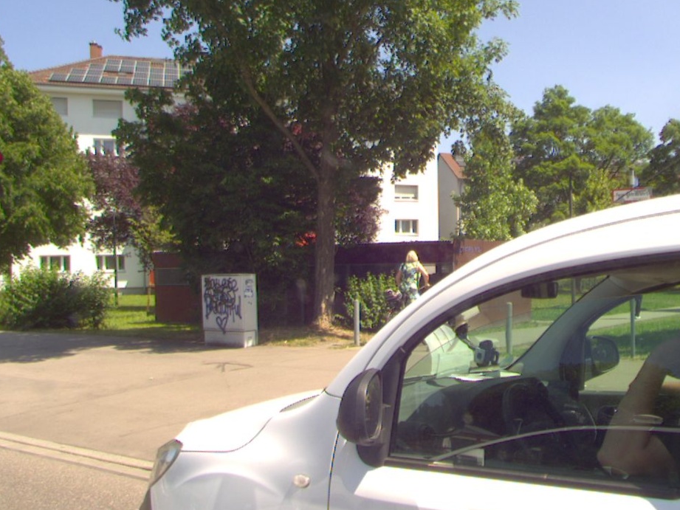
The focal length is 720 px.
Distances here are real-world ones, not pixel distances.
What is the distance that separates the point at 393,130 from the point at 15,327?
468 inches

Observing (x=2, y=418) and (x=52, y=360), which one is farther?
(x=52, y=360)

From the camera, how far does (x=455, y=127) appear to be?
1914 centimetres

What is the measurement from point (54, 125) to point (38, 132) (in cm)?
144

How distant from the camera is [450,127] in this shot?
1923cm

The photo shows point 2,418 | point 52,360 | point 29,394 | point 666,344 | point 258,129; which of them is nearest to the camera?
point 666,344

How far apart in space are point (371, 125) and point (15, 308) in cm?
1085

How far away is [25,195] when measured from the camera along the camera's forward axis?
3025 cm

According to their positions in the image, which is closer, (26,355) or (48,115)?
(26,355)

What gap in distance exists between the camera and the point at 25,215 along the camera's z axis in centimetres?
2987

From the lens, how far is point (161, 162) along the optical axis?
17975 millimetres

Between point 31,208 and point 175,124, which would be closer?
point 175,124

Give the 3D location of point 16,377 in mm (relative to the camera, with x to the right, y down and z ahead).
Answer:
(-4654, 1726, 10984)

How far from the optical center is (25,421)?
813 cm

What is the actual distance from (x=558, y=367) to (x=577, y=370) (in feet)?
0.29

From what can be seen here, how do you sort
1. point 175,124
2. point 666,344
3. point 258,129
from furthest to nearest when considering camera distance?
point 175,124
point 258,129
point 666,344

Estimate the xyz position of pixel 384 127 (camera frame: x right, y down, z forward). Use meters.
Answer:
(0.99, -2.61, 15.54)

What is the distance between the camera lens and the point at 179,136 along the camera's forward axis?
16.6 metres

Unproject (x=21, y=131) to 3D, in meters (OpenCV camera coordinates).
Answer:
(-13.08, -4.91, 31.61)

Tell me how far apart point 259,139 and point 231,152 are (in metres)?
0.66

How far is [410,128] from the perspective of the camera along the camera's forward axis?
14812mm

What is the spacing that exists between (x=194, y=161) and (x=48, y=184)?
15722 millimetres

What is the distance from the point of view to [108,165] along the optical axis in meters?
38.8
